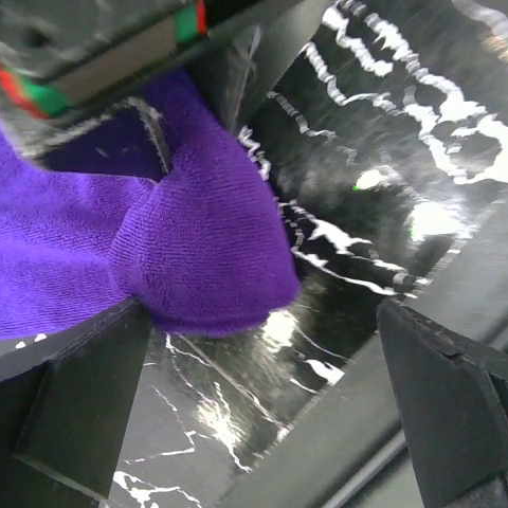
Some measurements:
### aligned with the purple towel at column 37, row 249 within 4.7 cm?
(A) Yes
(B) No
(B) No

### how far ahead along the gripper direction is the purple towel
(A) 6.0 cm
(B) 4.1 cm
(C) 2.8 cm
(B) 4.1 cm

